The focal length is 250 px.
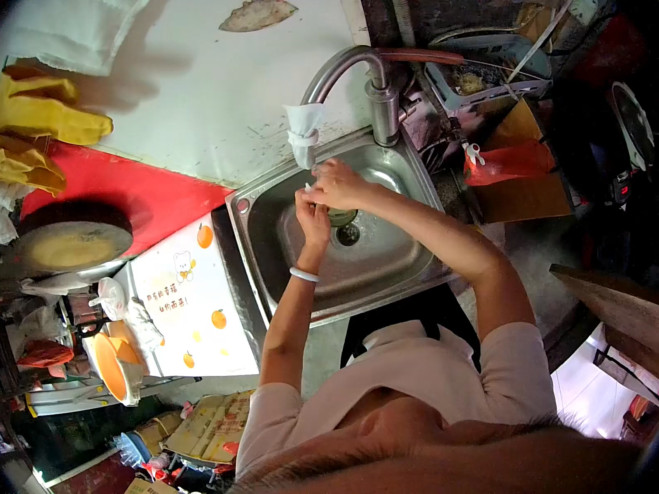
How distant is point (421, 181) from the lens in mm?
520

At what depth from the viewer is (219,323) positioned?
669 millimetres

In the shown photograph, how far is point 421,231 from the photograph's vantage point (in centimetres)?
32.8

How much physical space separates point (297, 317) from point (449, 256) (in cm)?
26.8

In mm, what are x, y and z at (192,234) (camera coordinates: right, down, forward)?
(-411, -38, 682)

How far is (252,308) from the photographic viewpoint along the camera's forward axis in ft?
2.18

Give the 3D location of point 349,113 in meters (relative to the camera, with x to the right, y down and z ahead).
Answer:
(0.043, -0.266, 0.453)

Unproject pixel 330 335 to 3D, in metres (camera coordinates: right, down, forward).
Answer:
(0.009, 0.492, 1.357)

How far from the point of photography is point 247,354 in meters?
0.65

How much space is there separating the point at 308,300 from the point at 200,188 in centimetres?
37.7

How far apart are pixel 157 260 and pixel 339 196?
0.72 metres

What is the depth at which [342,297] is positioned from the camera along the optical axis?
75.4 cm

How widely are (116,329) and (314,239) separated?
1.12 metres

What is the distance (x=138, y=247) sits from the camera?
699mm

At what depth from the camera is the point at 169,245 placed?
2.327ft

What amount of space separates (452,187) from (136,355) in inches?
66.79

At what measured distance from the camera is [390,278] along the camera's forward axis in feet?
2.29

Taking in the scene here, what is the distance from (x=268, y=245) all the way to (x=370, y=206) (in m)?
0.47
